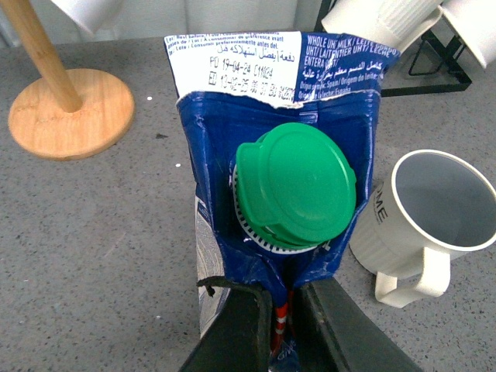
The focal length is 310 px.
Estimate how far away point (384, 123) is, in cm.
39.2
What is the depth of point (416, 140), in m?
0.381
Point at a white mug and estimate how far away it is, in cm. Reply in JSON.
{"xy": [431, 213], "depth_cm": 27.8}
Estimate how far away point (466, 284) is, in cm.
28.8
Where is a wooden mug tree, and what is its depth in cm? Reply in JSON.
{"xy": [73, 112], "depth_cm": 33.7}
